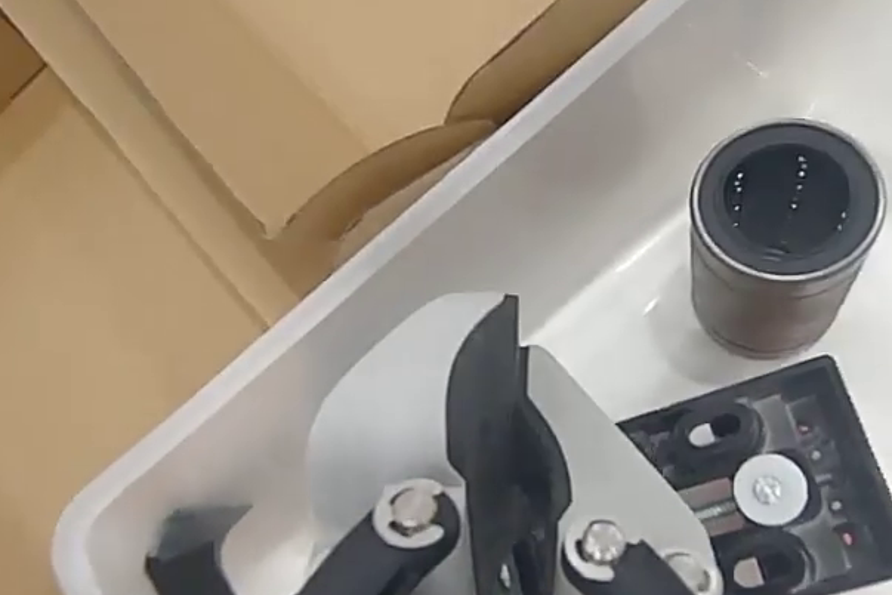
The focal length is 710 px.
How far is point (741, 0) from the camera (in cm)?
20.8
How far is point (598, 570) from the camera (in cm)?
9.0
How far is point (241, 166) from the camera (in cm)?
19.4
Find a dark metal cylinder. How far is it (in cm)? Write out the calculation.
Position in the image: (790, 197)
Endpoints: (691, 192), (856, 276)
Size in the image = √((856 − 691)² + (276 − 192)²) = 185 px
Real size ≈ 4.8 cm
Depth = focal length × real size ÷ size in the image = 710 × 4.8 ÷ 185 = 18.4 cm
